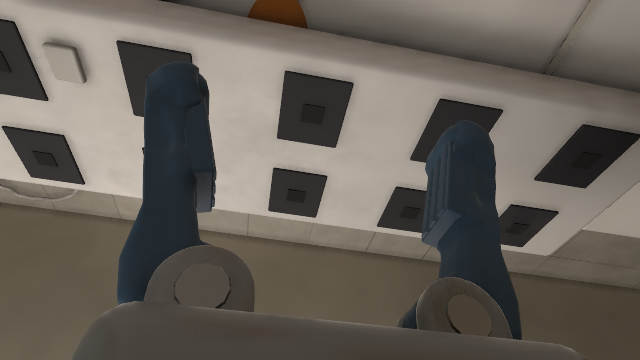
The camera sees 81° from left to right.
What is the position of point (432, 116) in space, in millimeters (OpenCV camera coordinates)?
(120, -68, 400)

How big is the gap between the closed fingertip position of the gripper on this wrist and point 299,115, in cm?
29.1

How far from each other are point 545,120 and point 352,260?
5.465 feet

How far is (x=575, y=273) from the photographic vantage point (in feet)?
6.914

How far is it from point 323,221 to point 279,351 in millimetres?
511

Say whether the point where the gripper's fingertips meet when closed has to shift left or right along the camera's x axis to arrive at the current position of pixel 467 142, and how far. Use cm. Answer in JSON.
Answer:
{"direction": "right", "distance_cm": 4.2}

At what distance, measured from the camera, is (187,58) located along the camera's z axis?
1.189ft

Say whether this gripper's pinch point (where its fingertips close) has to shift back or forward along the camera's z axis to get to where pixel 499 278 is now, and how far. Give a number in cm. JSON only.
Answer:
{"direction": "back", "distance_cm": 3.8}

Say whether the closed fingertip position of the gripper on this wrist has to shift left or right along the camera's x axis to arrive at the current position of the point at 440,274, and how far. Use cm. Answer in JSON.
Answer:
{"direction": "right", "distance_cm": 2.8}

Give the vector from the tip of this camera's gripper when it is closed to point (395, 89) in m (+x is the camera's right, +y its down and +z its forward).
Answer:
(0.074, -0.073, 0.260)

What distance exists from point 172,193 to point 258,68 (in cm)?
31.5

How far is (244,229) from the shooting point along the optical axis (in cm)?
193.8

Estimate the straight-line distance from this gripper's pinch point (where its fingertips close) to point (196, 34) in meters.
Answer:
0.281

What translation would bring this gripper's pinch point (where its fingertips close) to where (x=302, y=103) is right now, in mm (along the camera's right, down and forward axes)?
(-21, -61, 273)

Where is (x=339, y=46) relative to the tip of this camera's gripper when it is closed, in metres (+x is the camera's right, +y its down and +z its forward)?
(0.017, -0.112, 0.247)

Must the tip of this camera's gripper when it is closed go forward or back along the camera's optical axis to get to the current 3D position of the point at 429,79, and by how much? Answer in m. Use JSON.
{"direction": "forward", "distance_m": 0.251}

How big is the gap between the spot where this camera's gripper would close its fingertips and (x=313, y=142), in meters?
0.314

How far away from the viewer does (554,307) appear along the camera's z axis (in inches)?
79.44

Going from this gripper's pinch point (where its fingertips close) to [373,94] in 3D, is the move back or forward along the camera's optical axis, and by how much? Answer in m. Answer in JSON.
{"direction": "forward", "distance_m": 0.266}

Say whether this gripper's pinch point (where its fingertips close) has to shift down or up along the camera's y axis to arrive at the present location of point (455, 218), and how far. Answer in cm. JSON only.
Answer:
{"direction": "down", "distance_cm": 2.9}
